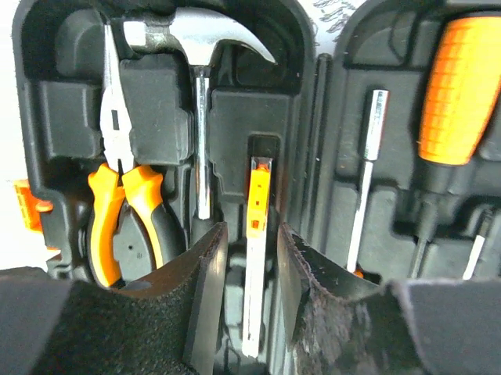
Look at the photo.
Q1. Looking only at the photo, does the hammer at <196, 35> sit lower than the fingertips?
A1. no

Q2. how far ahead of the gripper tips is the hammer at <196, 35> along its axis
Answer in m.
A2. 0.059

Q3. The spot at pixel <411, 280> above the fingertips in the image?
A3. no

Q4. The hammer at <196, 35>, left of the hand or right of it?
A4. left

